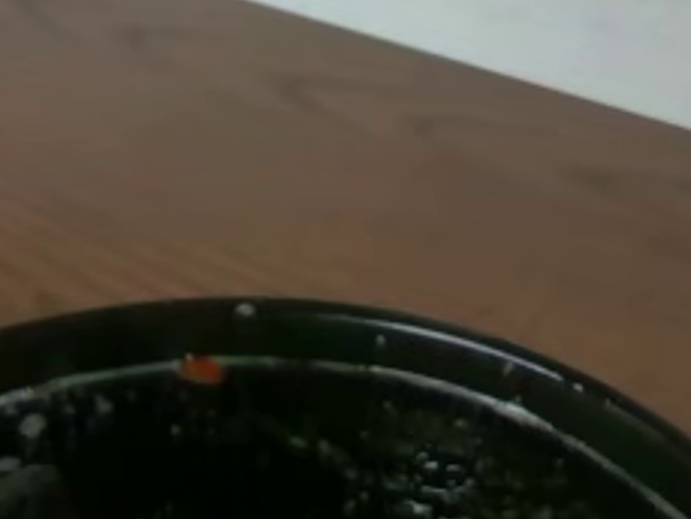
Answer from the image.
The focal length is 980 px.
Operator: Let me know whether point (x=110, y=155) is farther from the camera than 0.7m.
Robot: No.
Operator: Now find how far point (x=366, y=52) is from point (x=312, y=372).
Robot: Roughly 0.340m.
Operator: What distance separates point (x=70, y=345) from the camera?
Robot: 0.369m or so.
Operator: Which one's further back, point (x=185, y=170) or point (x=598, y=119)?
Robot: Point (x=598, y=119), I'd say.
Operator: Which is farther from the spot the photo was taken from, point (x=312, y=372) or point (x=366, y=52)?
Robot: That would be point (x=366, y=52).
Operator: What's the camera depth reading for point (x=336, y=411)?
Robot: That's 0.361m.
